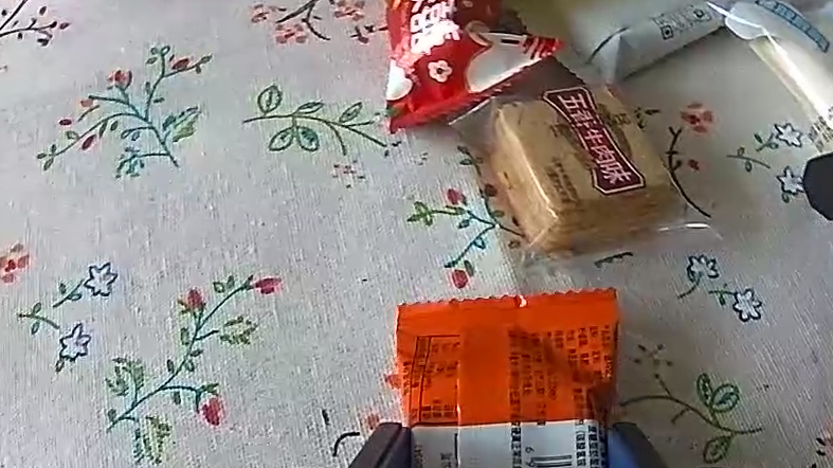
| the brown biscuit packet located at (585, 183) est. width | 3.9 centimeters |
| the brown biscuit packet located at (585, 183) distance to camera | 18.6 centimeters |
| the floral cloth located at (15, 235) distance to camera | 18.7 centimeters |
